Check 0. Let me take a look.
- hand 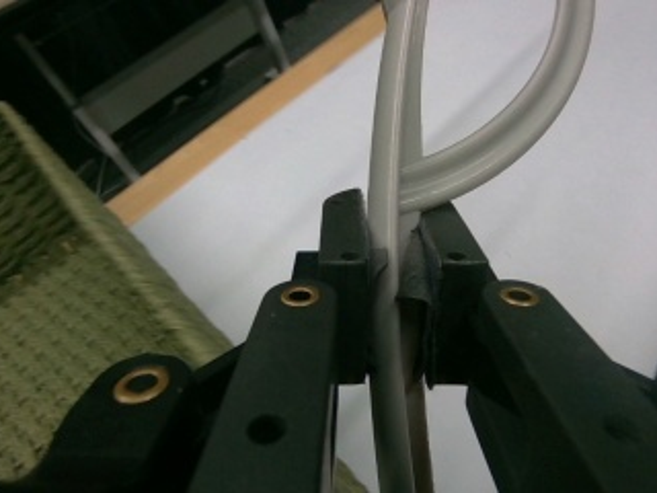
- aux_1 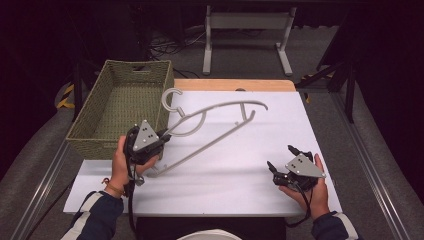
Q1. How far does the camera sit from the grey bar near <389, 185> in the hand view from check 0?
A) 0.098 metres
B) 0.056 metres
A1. A

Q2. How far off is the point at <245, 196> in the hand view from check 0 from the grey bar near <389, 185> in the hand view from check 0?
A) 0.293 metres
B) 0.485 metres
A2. A

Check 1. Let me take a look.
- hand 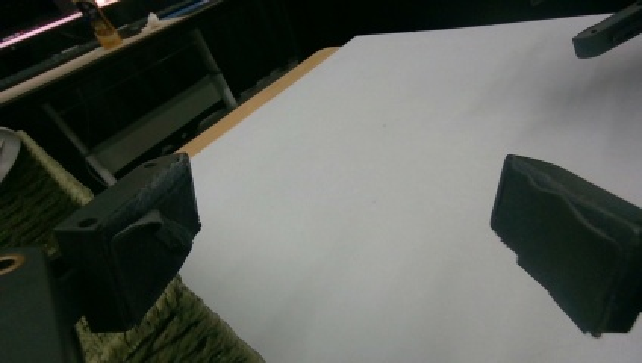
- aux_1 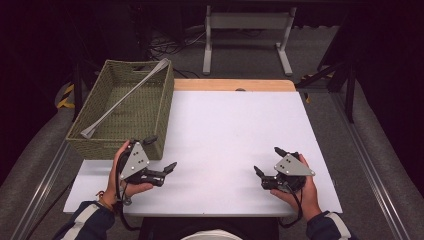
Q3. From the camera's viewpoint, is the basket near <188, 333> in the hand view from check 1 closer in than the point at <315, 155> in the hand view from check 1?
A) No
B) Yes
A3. B

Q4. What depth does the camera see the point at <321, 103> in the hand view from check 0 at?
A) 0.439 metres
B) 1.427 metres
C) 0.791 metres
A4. A

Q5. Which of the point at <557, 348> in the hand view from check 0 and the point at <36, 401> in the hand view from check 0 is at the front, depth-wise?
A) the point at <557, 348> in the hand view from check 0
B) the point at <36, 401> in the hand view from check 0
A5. A

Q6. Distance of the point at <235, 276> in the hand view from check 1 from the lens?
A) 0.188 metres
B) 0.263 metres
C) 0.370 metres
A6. B

